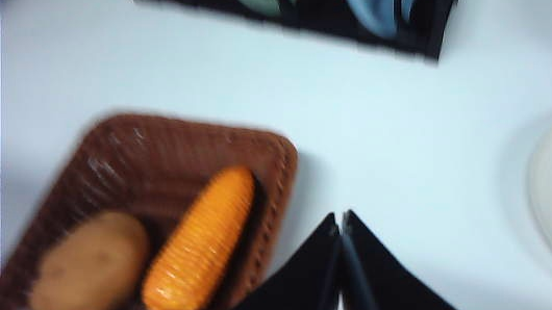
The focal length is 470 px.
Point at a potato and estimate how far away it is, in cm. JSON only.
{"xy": [91, 270], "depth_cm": 33.0}
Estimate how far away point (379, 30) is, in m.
0.49
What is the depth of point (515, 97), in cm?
49.5
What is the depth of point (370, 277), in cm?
9.2
